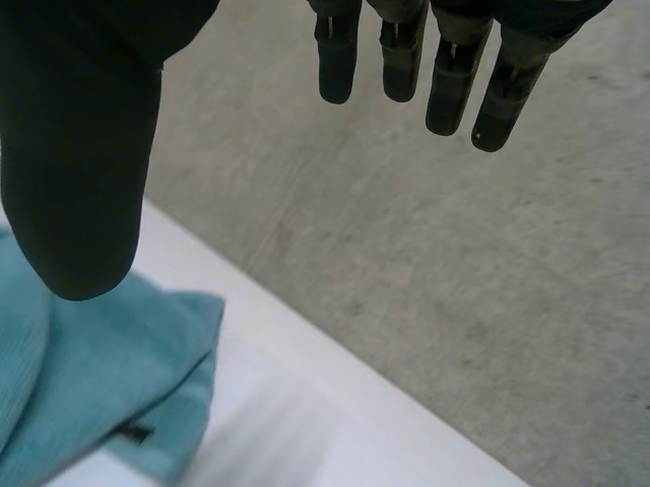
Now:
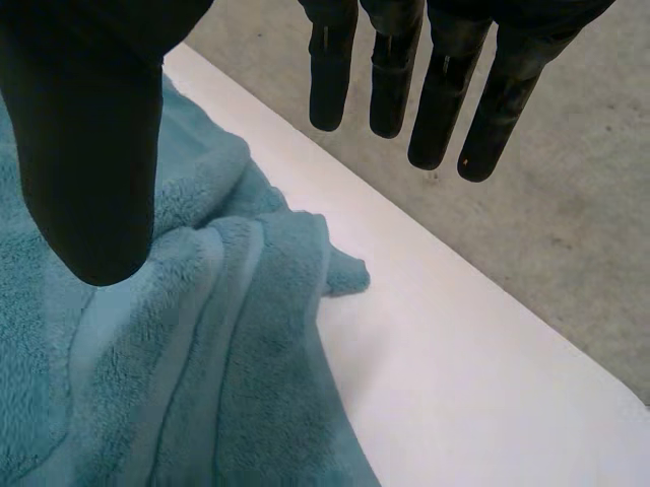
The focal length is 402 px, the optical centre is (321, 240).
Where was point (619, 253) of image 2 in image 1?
[519, 372]
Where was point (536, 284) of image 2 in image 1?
[455, 403]
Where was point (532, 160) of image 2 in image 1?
[439, 292]
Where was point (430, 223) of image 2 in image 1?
[356, 348]
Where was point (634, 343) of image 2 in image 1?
[542, 453]
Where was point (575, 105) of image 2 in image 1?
[467, 246]
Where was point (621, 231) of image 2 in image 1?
[517, 353]
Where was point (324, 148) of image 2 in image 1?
[253, 278]
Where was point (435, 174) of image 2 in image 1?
[357, 303]
